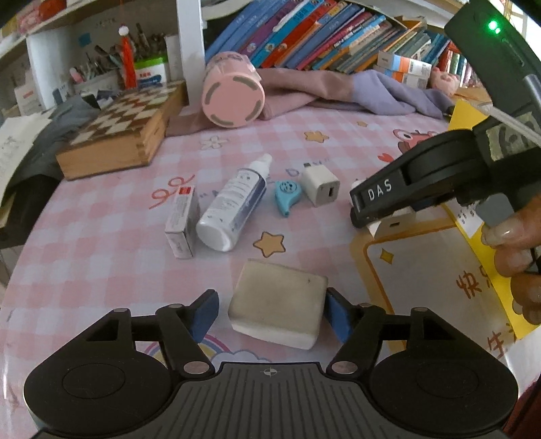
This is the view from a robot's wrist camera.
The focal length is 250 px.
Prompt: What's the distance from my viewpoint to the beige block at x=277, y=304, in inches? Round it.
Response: 5 in

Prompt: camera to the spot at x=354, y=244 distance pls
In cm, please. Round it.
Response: 21 cm

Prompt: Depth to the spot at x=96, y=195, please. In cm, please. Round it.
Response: 25 cm

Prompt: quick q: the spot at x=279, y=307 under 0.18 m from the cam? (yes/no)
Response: yes

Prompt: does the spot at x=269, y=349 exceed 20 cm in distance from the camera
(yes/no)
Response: no

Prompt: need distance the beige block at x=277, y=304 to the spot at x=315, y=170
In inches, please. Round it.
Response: 6 in

